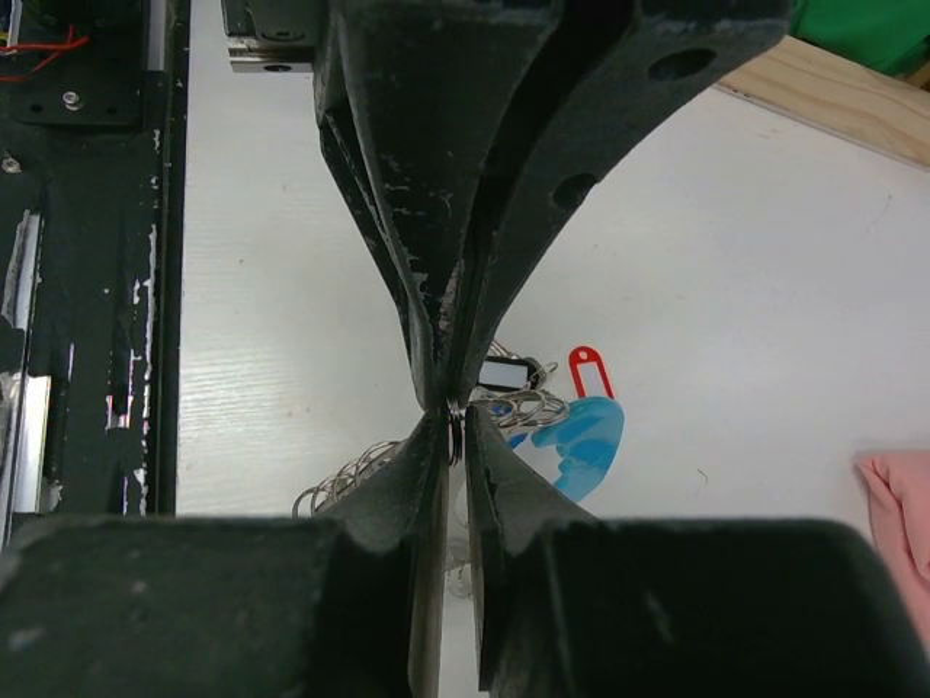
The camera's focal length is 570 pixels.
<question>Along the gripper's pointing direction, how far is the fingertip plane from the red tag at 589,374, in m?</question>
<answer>Around 0.133 m forward.</answer>
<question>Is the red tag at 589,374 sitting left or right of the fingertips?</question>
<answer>Right, that's it.</answer>
